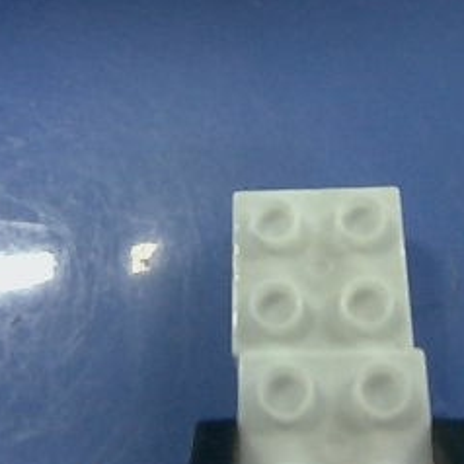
How wide is the block seen at (316,252), so I know how far to open the claw? [centimetres]

3.1

How far is the block seen at (316,252) from where the picture was taken? [centimetres]

16.7

